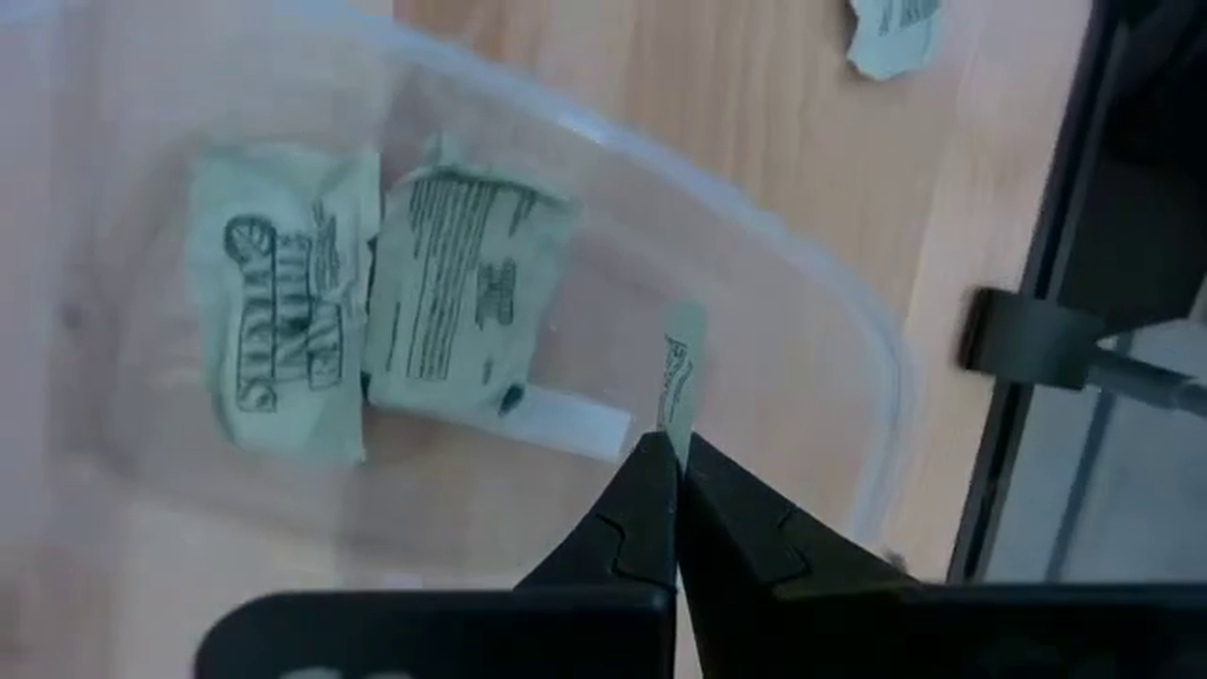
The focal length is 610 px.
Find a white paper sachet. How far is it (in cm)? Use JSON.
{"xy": [283, 198], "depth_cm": 10.3}
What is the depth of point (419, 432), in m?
0.123
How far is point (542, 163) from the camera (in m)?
0.122
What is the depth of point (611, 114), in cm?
12.5
